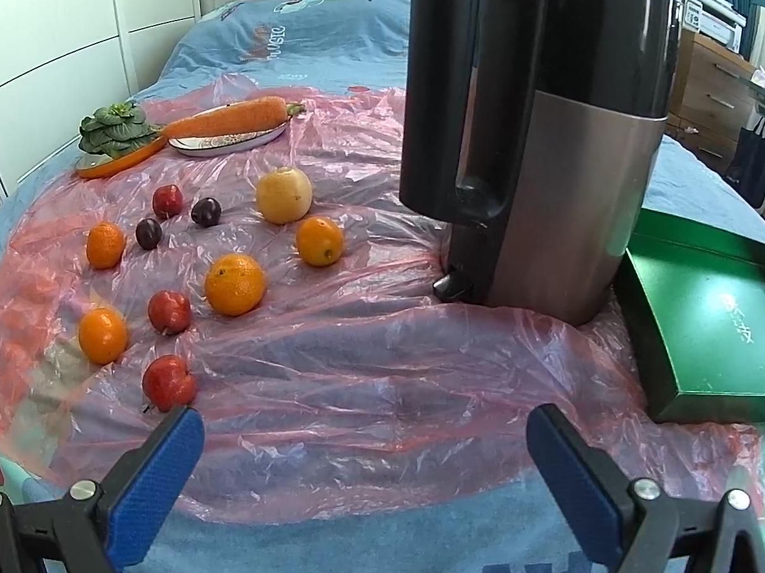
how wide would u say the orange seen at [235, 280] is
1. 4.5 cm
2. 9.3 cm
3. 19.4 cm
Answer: 1
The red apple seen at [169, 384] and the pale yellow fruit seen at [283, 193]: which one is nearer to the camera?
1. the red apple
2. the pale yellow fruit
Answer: 1
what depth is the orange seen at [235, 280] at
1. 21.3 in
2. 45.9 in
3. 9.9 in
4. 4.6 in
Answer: 3
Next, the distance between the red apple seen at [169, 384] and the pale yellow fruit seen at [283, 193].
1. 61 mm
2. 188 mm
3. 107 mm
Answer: 2
